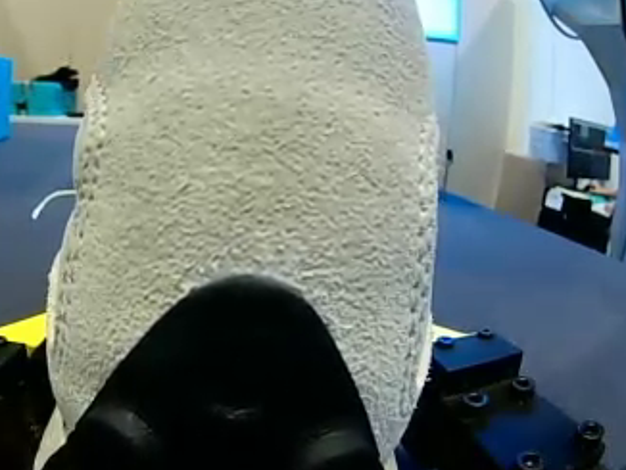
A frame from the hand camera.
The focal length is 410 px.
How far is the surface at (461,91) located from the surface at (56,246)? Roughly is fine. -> 2.89 metres
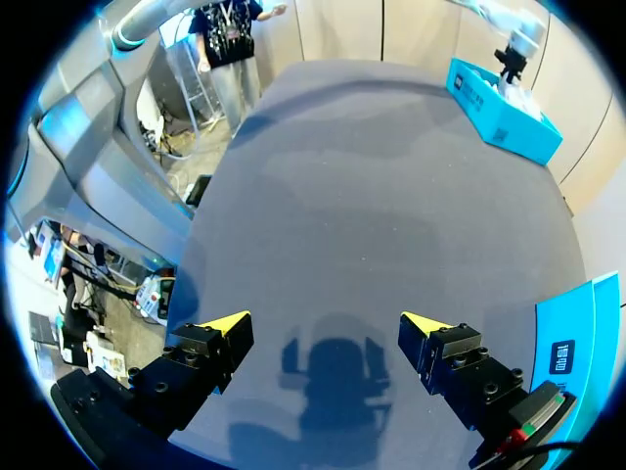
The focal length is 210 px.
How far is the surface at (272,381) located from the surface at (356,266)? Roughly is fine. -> 0.19 metres
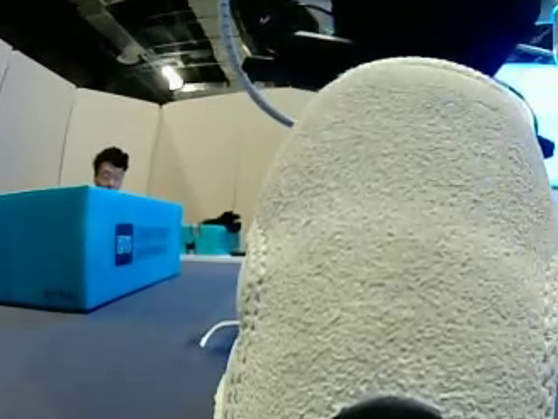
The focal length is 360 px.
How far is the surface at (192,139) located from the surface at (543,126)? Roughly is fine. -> 2.34 metres
